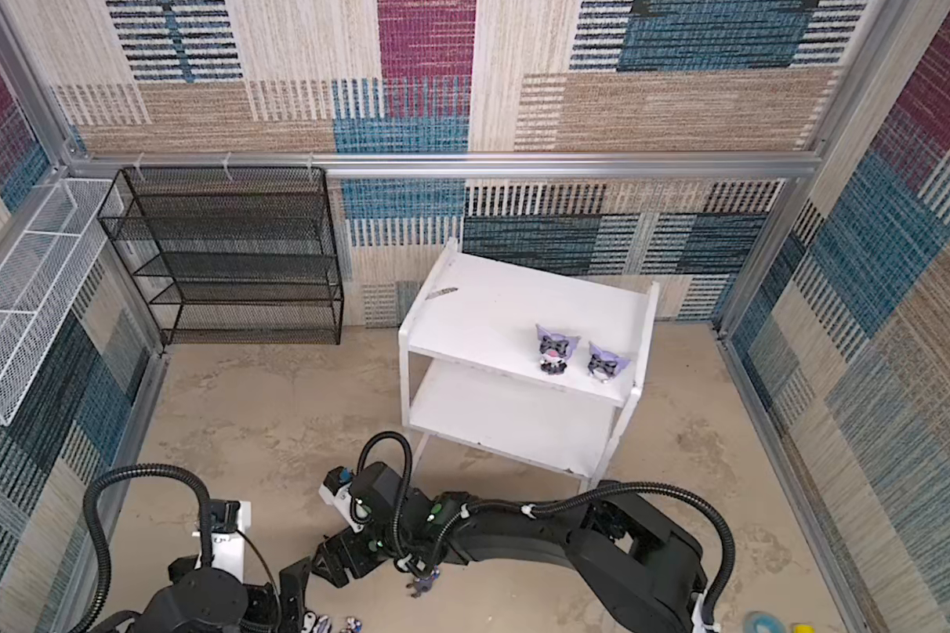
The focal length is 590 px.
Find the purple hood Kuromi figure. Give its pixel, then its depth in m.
(602, 365), 0.680 m
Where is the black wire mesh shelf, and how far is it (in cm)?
(222, 265), 114.0 cm
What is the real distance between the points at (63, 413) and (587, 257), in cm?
96.2
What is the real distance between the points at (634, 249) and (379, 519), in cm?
74.2
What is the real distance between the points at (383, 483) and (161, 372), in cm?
68.3
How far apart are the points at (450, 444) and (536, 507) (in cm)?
28.9
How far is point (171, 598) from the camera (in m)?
0.452
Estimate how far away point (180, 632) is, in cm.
44.5
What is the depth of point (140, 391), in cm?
120.6
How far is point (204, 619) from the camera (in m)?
0.450
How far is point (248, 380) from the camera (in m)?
1.163
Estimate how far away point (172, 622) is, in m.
0.439
